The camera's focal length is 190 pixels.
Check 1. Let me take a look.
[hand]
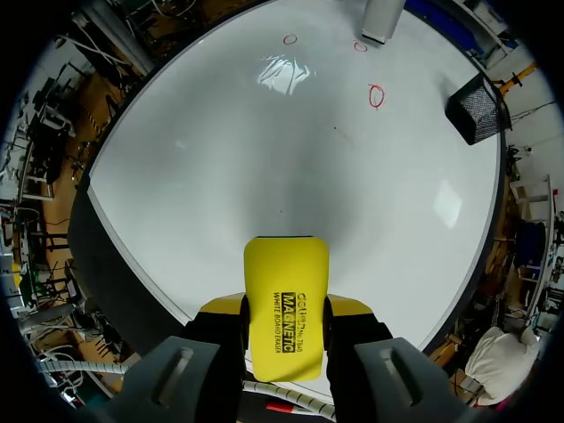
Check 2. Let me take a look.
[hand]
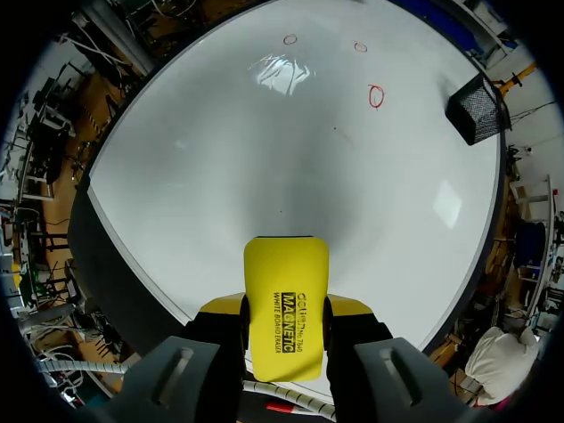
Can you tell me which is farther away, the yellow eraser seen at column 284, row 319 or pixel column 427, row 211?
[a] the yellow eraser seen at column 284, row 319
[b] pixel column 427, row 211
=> b
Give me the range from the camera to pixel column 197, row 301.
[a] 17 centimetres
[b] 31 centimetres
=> a
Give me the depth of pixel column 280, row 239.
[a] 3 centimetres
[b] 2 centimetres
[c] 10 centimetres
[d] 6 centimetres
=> c
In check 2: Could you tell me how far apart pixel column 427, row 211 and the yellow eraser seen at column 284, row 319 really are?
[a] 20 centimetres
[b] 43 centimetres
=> a
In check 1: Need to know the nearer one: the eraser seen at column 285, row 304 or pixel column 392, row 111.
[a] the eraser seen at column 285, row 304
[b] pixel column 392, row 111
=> a
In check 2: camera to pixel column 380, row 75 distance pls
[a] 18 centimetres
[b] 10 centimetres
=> a
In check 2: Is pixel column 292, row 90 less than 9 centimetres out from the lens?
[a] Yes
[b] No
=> b
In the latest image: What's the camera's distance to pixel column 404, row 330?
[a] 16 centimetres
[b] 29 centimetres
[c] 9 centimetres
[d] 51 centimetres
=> a
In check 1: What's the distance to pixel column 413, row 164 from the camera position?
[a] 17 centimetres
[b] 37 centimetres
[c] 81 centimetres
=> a
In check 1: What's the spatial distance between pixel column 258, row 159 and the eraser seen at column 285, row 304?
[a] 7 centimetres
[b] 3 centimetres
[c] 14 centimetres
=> c
